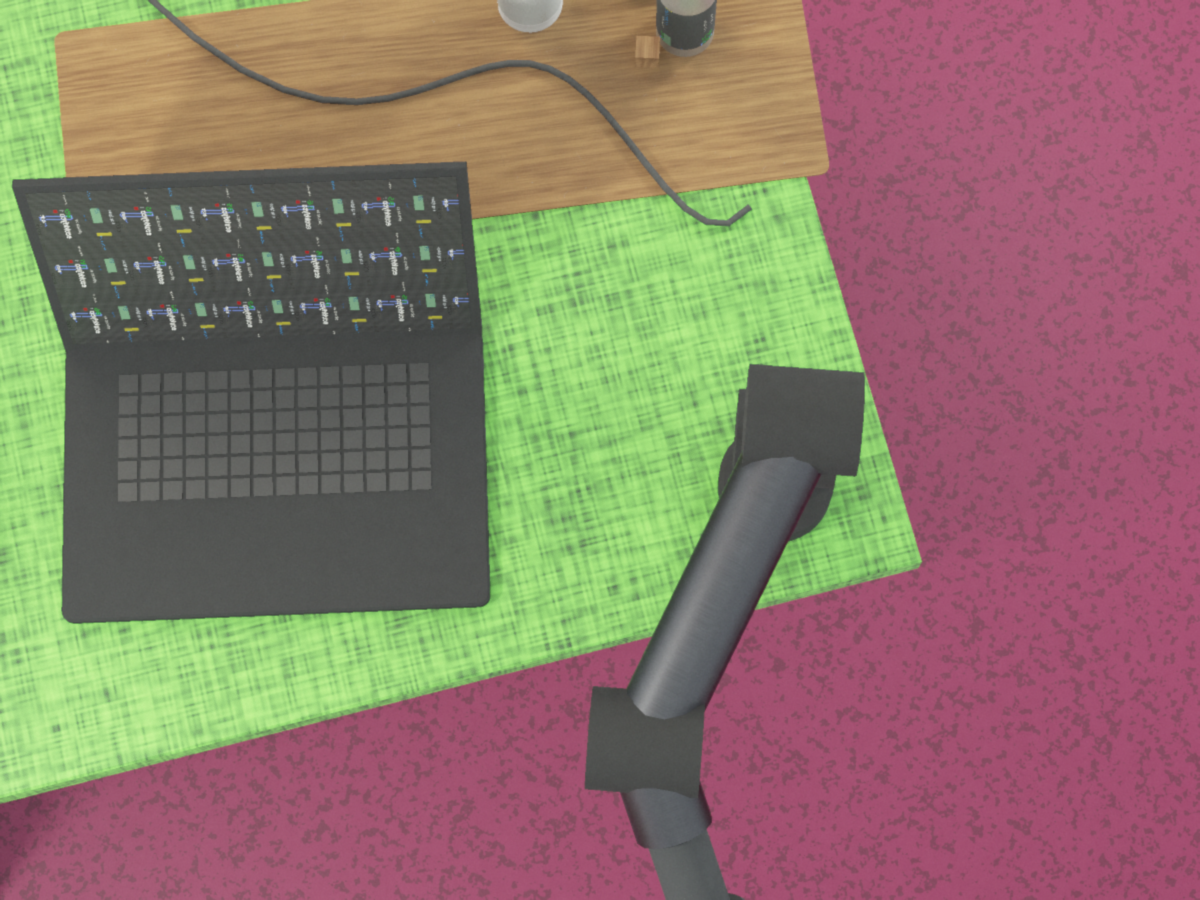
Would you mind estimating how wide the laptop is, in cm? Roughly 36 centimeters.
Depth estimate for the block, please. (in cm) 224 centimeters.
